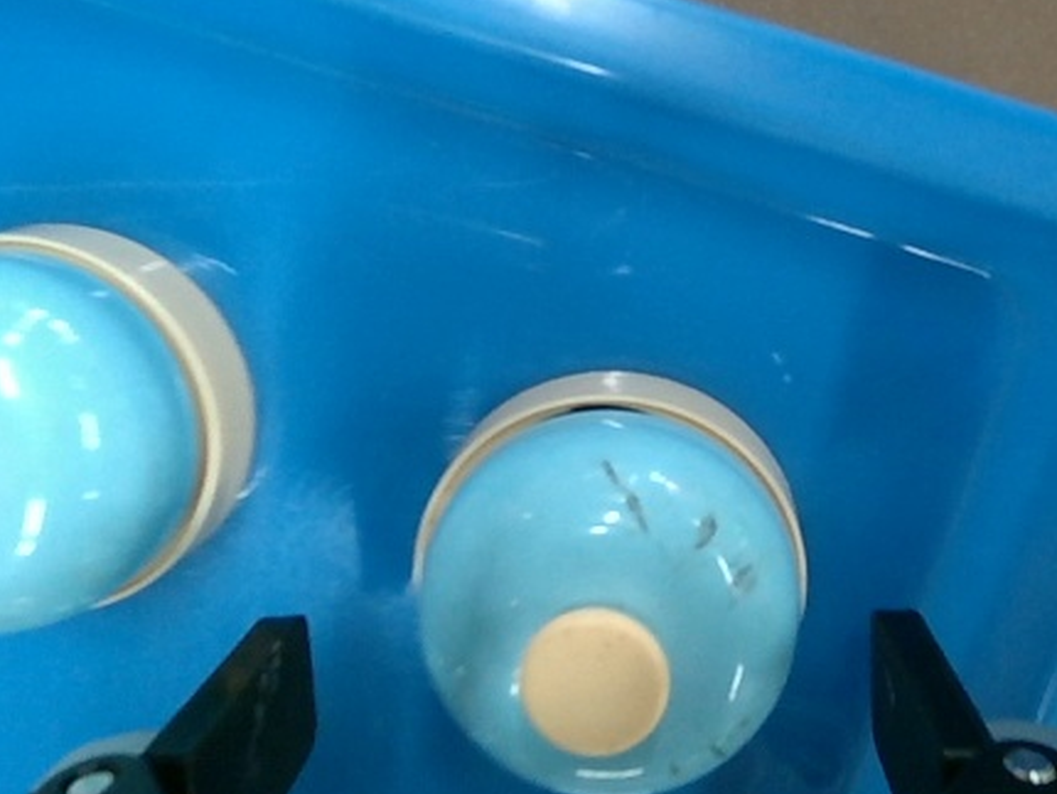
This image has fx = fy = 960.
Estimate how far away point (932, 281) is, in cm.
15.9
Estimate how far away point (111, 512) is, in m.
0.14
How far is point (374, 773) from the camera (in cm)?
17.6
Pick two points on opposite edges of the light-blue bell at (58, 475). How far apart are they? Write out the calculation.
True size ≈ 6.1 cm
Opposite edges: (58, 224), (58, 618)
Size in pixels = 618 − 224 = 394 px
